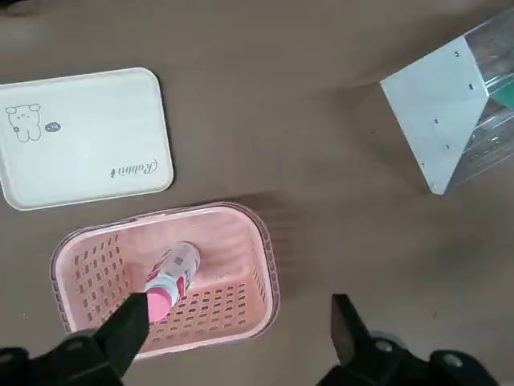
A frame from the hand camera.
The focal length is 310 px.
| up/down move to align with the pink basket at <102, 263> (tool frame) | 10.3 centimetres down. |
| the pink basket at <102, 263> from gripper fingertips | 43.8 centimetres. |
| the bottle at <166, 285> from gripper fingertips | 29.0 centimetres. |
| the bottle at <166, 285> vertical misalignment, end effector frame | 9.8 centimetres down. |
